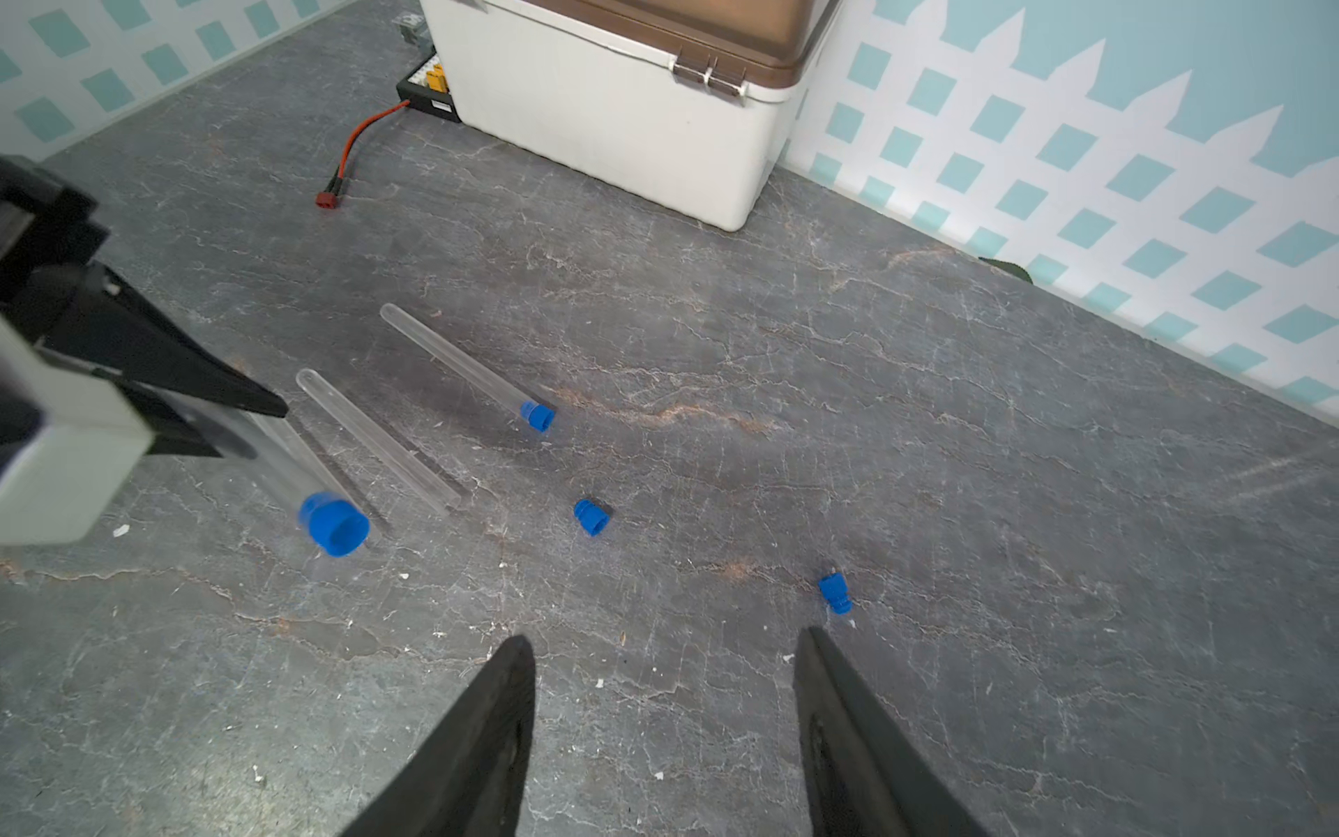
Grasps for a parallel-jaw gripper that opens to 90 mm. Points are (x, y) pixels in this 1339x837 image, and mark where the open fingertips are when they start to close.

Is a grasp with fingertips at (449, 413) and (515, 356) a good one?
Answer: Yes

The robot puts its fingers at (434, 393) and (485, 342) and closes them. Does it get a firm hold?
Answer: Yes

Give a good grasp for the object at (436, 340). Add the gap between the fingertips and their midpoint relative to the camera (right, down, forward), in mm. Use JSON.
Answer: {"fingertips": [[445, 386], [479, 352]], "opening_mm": 35, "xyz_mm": [-147, -26, 352]}

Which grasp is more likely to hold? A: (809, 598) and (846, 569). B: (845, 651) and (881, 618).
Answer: A

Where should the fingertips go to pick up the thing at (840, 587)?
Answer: [[808, 547], [863, 647]]

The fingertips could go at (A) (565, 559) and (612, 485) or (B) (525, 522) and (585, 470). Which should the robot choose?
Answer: A

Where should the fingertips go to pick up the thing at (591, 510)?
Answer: [[568, 538], [613, 498]]

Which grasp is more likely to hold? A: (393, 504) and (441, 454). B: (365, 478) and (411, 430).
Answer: A

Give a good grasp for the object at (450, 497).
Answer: [[398, 503], [443, 458]]

